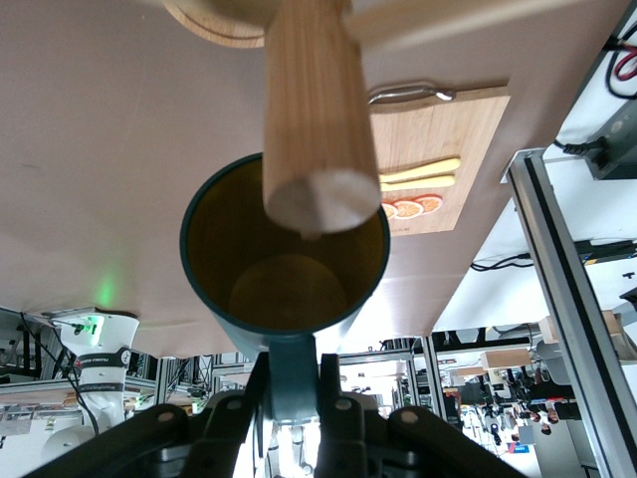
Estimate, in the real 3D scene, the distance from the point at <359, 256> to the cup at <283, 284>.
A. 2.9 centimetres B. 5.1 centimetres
B.
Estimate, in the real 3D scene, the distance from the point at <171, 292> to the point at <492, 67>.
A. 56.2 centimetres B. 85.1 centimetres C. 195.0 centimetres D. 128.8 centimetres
B.
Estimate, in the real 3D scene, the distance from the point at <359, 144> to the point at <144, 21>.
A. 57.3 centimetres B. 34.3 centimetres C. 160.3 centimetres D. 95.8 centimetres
B.
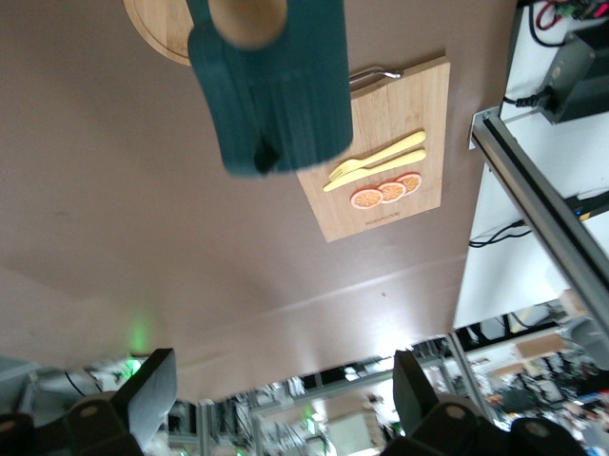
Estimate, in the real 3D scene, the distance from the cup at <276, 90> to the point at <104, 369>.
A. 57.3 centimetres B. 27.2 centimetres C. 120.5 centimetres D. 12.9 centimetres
C.
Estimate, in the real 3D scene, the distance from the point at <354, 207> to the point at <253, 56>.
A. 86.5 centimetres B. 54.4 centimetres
B.
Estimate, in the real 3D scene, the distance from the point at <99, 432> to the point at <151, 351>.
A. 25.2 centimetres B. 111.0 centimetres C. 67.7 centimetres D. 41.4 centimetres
B.
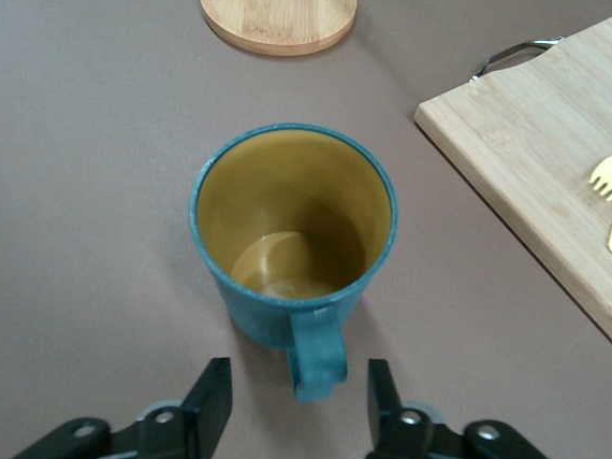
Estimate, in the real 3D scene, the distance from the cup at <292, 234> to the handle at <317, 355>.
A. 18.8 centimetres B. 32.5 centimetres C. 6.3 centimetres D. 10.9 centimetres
D.
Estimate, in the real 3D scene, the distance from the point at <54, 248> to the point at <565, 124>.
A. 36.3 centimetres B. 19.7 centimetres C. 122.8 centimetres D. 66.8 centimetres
A.
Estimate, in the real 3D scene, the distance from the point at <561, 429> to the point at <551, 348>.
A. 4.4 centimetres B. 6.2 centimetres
A.
